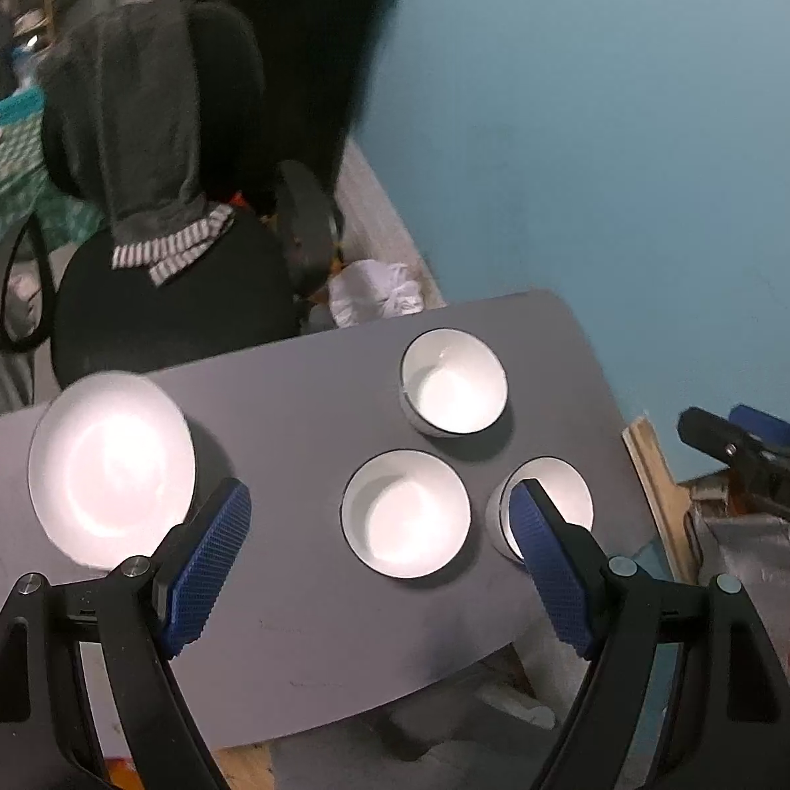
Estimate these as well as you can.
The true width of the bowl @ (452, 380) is 106 mm.
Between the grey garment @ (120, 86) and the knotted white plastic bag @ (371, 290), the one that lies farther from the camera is the knotted white plastic bag.
